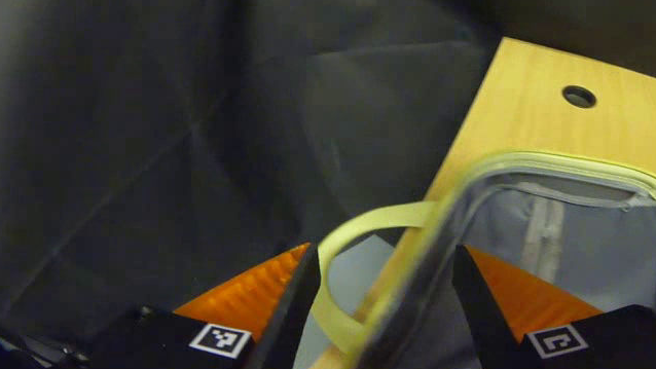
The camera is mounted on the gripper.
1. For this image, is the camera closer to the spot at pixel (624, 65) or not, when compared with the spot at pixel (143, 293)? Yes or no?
Yes
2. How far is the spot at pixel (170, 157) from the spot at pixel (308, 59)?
35cm
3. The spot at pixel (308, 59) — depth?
61cm
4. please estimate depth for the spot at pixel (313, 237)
96cm
